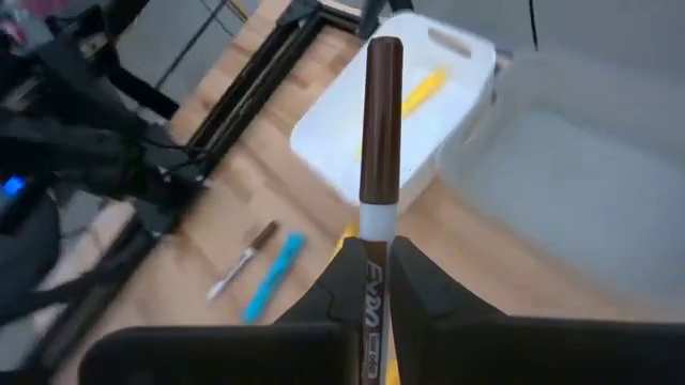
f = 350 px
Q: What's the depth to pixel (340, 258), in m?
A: The depth is 0.09 m.
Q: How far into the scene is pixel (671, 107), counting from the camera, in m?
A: It's 0.25 m away.
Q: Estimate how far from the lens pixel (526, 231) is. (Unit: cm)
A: The depth is 32 cm.
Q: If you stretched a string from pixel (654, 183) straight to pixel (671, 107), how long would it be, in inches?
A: Approximately 3 in.
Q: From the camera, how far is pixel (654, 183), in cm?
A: About 29 cm from the camera.
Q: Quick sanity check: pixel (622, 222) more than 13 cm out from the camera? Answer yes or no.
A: yes
